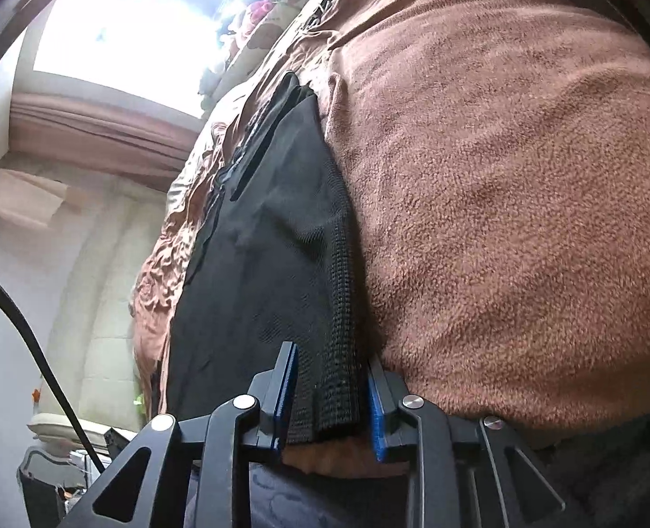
In this image, the depth of the point at (470, 359) is roughly 7.9 cm.
Of the point at (129, 150) and the point at (122, 426), the one with the larger depth is the point at (129, 150).
How much farther the point at (156, 161) is than the point at (343, 233) from the camera: 134.3 cm.
The depth of the point at (115, 136) exceeds that of the point at (406, 238) by 110.1 cm.
The vector from the point at (122, 426) to the point at (343, 233) has a length of 124.4 cm.
